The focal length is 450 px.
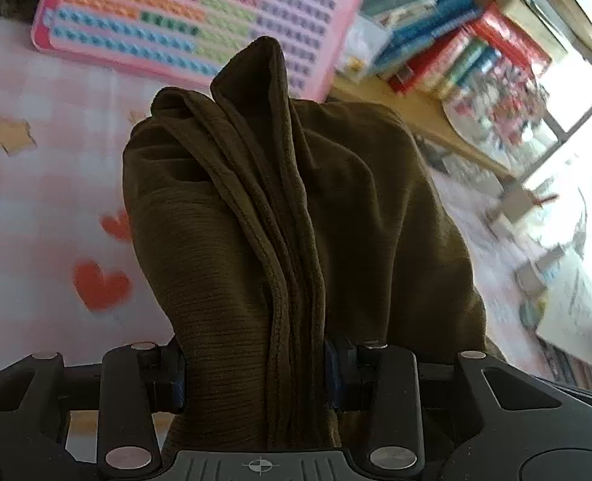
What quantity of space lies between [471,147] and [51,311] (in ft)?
2.187

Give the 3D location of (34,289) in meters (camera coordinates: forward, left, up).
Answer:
(0.207, 0.136, -0.027)

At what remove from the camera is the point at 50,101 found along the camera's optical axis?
289mm

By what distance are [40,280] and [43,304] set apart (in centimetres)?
1.5

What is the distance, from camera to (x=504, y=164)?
74.0 cm

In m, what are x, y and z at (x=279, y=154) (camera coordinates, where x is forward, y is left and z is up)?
(0.142, 0.005, 0.027)

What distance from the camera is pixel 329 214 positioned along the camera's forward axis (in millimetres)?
157

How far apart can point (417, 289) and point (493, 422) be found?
0.091 meters

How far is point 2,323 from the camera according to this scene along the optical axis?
186 millimetres

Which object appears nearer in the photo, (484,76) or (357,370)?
(357,370)

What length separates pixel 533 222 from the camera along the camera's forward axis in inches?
25.08

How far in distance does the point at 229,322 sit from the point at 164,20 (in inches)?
13.16

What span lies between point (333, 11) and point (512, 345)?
16.56 inches

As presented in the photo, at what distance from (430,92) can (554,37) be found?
0.243 metres

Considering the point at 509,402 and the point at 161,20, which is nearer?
the point at 509,402

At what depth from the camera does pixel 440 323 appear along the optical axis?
0.508ft

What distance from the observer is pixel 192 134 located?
0.143 meters

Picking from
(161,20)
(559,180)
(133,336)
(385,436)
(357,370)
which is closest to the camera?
(385,436)

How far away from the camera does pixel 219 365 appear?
0.115 metres

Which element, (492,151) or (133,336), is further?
(492,151)

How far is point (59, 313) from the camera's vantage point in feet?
0.688

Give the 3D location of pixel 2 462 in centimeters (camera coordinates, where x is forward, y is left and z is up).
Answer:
(5.1, 4.3, -3.4)

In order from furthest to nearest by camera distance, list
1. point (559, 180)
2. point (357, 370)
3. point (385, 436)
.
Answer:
point (559, 180) > point (357, 370) > point (385, 436)
